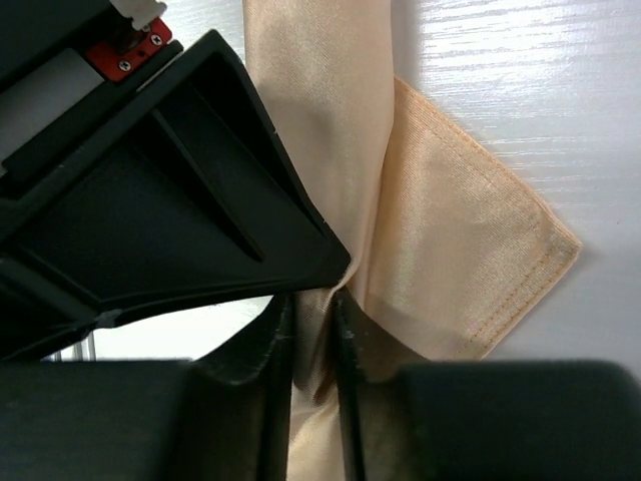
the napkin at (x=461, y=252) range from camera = 13 cm
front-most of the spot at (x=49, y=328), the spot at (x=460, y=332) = The spot at (x=49, y=328)
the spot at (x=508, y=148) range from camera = 12 cm
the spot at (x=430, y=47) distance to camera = 12 cm
